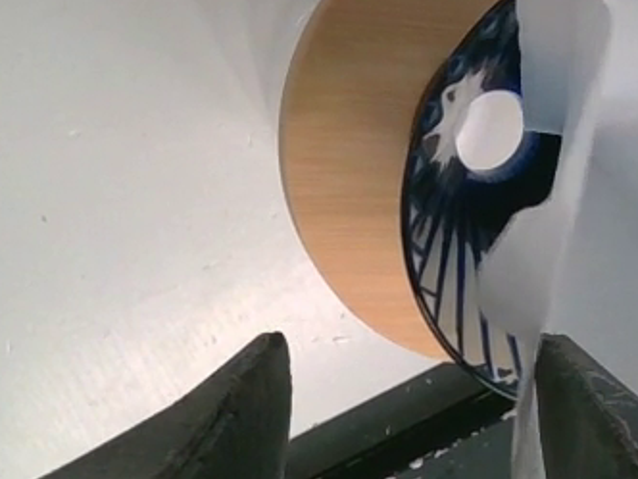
Estimate the camera's range to pixel (127, 27). Tell me briefly.

About 317 mm.

From where this photo was taken, how far away is pixel (329, 49)? Answer in a sentence.

It's roughly 189 mm from the lens.

Give me the range from the camera to pixel (135, 126). Answer in a sentence.

The depth is 328 mm.

